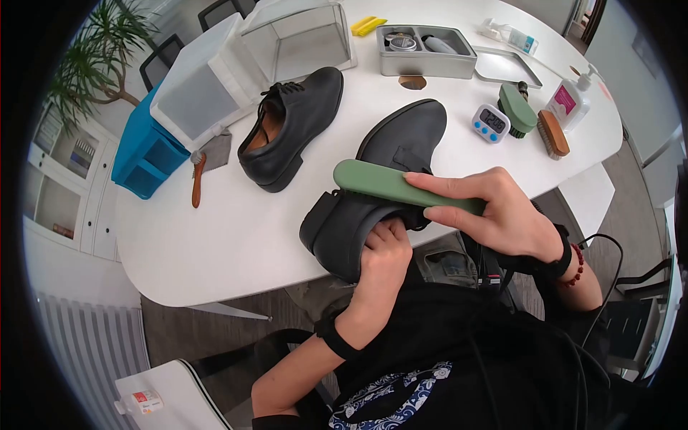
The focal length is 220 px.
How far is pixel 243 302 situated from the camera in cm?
103.0

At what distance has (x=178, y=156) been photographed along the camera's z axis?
16.39 inches

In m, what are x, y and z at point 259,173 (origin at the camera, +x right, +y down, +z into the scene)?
(-0.153, -0.066, 0.315)

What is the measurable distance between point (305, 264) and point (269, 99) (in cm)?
26.9

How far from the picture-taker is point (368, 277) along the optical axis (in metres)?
0.237

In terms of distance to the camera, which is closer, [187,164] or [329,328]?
[329,328]

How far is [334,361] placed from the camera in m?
0.234

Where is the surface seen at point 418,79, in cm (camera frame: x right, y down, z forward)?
(13.6, -30.4, 41.0)

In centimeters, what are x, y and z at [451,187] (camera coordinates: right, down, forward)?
(8.5, -2.5, 18.6)

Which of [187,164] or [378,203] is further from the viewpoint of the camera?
[187,164]

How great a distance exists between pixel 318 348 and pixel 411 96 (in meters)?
0.463

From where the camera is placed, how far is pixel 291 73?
1.527 ft

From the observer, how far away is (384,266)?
23.8 cm

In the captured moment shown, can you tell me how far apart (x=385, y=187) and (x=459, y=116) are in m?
0.278

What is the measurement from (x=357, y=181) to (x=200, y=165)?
0.428m

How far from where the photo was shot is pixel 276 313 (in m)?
1.031

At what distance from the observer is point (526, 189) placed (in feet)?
1.010

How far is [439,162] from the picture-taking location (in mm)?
340

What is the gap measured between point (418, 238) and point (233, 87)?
46.1 centimetres

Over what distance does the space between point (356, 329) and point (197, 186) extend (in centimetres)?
44.6
